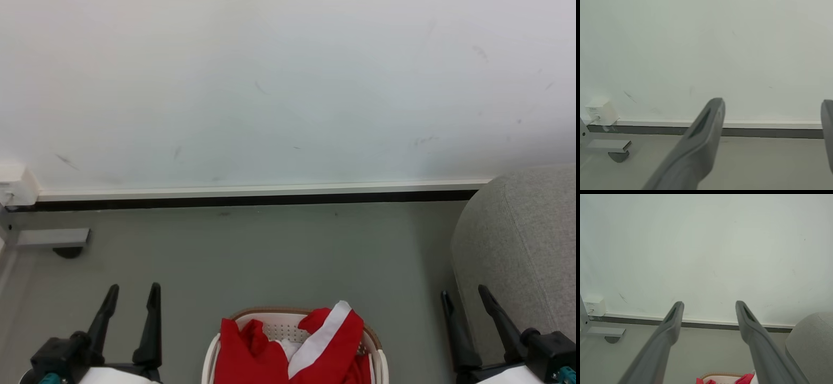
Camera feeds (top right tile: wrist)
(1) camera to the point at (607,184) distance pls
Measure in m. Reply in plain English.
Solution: The depth of the point at (607,184) is 0.899 m.
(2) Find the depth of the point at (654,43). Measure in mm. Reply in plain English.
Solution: Relative to the camera, the point at (654,43) sits at a depth of 821 mm.
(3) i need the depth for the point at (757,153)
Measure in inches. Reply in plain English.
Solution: The point at (757,153) appears at a camera distance of 30.9 in.
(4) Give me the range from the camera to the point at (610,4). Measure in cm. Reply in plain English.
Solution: The depth of the point at (610,4) is 81.2 cm.
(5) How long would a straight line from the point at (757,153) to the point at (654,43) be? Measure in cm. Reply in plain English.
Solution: The distance of the point at (757,153) from the point at (654,43) is about 47.8 cm.
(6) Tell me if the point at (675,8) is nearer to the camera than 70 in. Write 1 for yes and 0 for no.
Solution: 1
